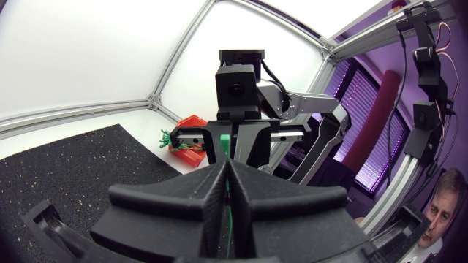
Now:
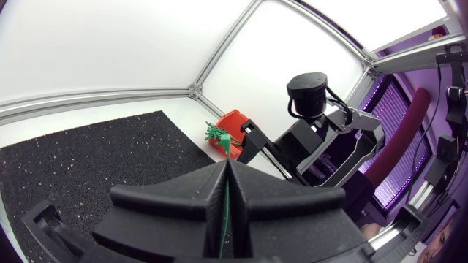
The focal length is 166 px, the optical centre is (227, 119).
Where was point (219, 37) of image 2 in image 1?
[172, 44]
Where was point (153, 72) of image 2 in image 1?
[109, 86]
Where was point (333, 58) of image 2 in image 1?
[290, 51]
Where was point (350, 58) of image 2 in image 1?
[308, 48]
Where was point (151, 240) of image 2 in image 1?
on the gripper
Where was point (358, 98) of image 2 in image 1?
[321, 87]
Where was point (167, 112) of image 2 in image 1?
[124, 125]
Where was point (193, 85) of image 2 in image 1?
[151, 96]
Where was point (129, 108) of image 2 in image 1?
[87, 124]
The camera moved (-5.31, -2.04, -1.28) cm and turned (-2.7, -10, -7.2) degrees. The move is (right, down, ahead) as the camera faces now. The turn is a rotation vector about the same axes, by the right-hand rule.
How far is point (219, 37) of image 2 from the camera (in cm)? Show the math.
In image 1: (172, 44)
Lens distortion: too large to triangulate
Depth: about 79.6 cm
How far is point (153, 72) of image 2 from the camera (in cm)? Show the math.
In image 1: (109, 86)
Lens distortion: too large to triangulate
Depth: about 60.0 cm
